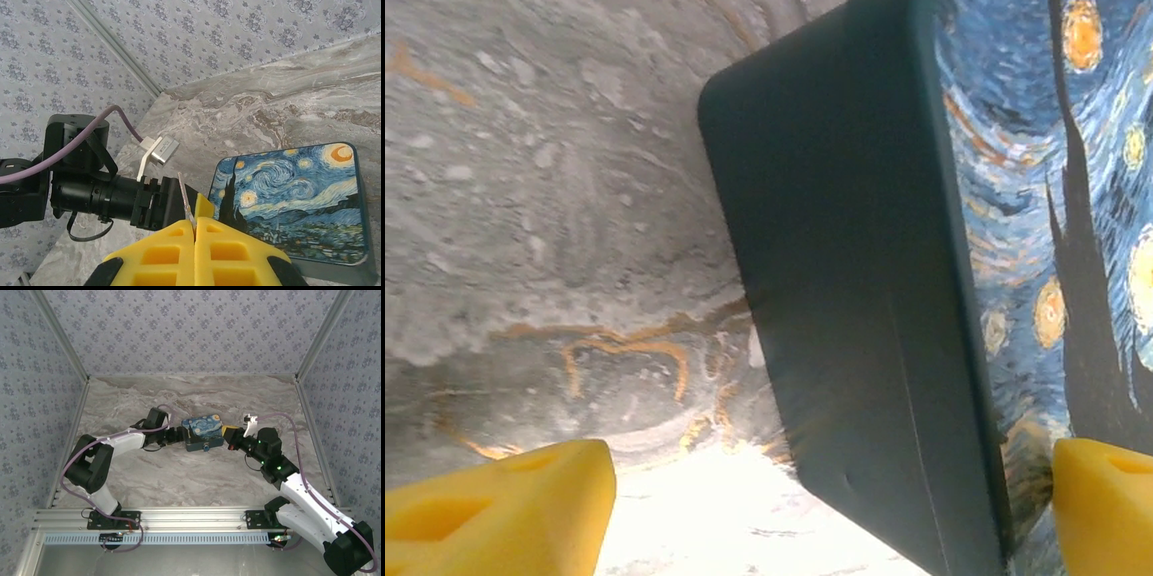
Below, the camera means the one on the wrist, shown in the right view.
**Tell the distance of the fingers tips to the box at pixel column 838, row 297. Tell me briefly.**
It's 3 centimeters.

